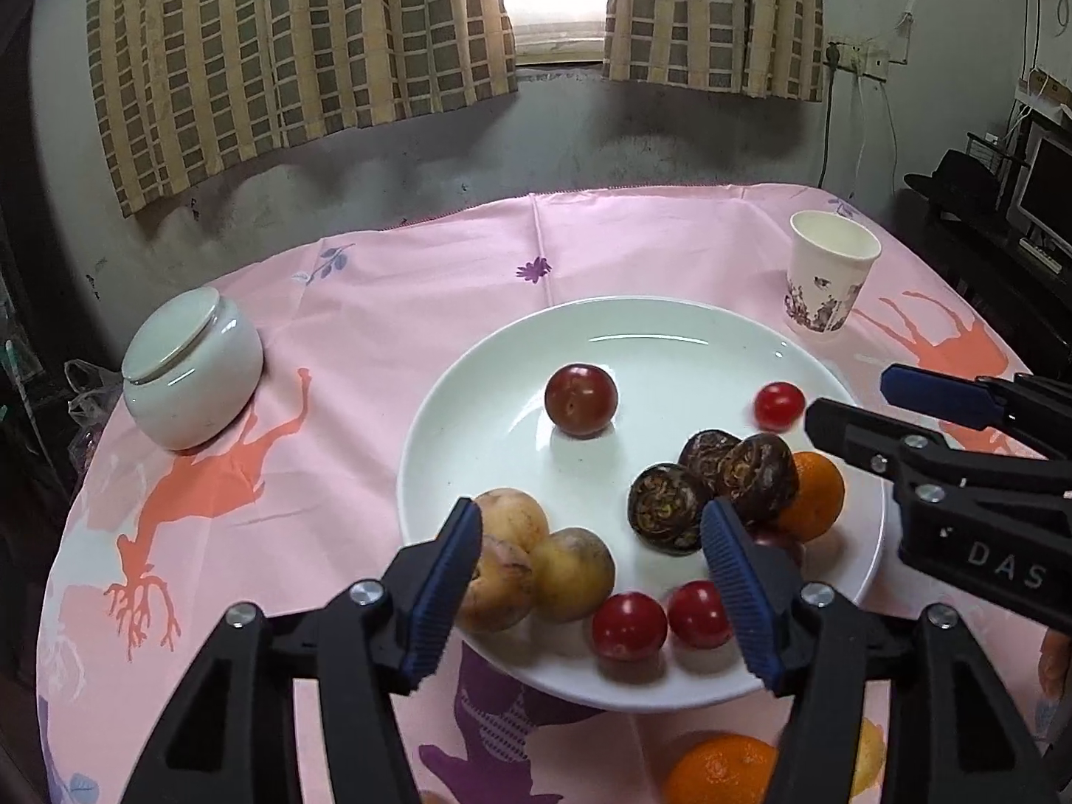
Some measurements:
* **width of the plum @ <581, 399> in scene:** 1.6 inches
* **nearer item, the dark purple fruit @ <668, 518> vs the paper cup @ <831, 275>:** the dark purple fruit
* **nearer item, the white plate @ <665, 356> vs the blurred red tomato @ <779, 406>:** the blurred red tomato
